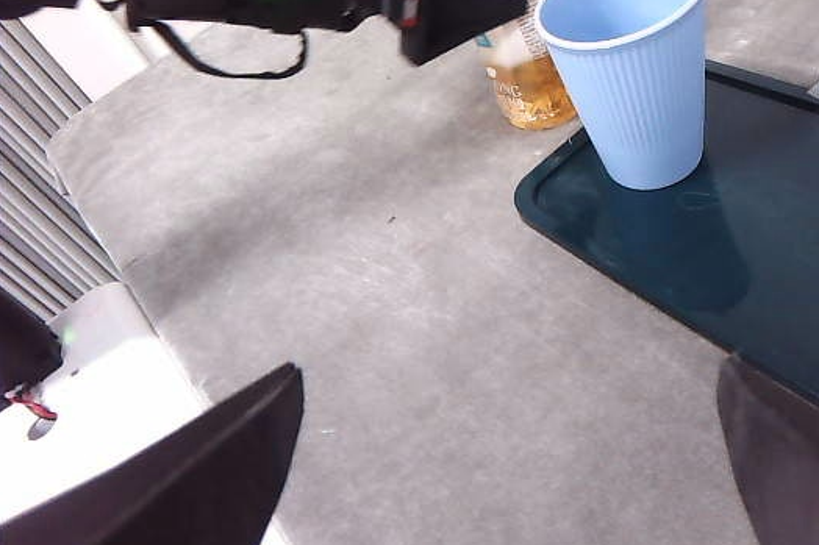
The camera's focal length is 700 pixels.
From the point of view of a person staring straight into this camera, is the blue cup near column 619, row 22 toward their left or right?
left
Suppose the image is mirrored across its horizontal midline. Is the blue cup then right or left of centre?
right
